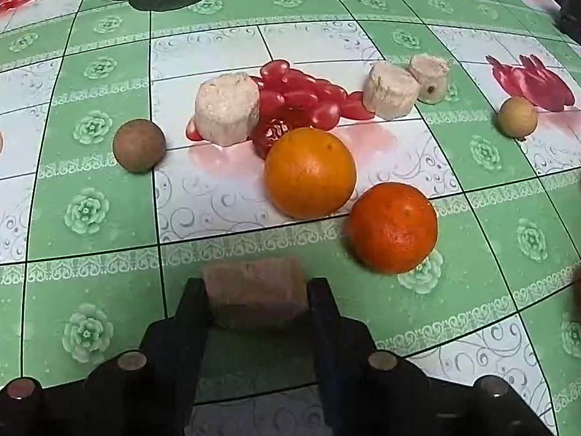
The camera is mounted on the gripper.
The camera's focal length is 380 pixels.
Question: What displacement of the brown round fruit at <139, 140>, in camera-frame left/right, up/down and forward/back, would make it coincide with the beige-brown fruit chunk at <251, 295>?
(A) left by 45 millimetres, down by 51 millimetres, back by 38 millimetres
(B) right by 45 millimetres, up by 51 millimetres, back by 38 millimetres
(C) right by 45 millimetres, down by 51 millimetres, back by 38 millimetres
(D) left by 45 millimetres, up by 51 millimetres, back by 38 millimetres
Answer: (C)

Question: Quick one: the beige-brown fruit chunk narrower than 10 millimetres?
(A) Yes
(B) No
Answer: (B)

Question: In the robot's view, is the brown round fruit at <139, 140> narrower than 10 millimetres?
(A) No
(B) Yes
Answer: (A)

